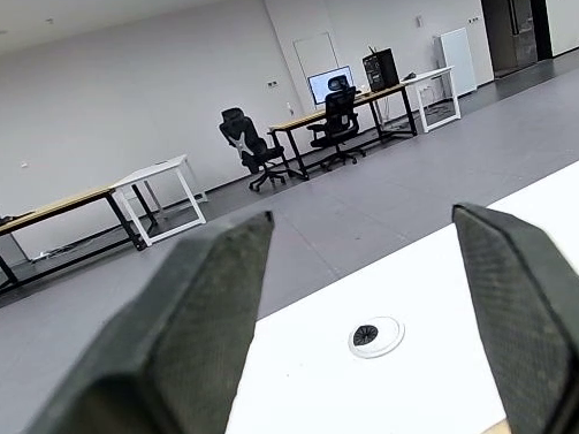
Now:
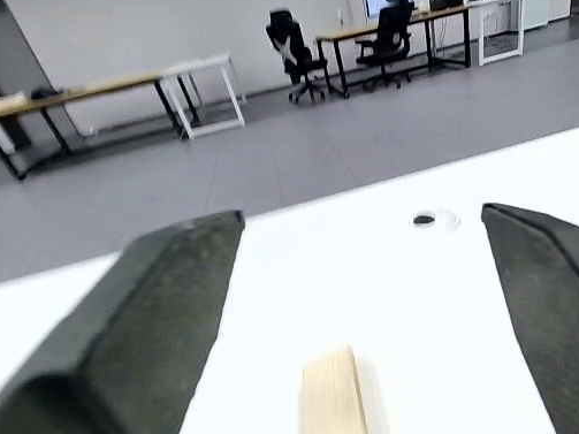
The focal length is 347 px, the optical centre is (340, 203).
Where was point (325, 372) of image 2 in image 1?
out of view
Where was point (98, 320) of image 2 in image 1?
on the gripper
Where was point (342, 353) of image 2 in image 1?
out of view
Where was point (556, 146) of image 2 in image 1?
hidden
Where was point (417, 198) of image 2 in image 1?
[364, 306]
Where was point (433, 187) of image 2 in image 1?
[381, 287]
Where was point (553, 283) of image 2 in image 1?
on the gripper
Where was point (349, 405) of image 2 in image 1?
out of view
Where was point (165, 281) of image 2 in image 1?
on the gripper
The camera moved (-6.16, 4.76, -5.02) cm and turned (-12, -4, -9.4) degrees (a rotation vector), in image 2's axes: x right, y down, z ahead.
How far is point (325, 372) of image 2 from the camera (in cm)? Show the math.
Same point in image 1: out of view, so can't triangulate
Depth ≈ 25.9 cm
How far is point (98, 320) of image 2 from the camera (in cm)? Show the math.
Same point in image 1: it moves with the camera, so can't triangulate
Depth ≈ 5.2 cm
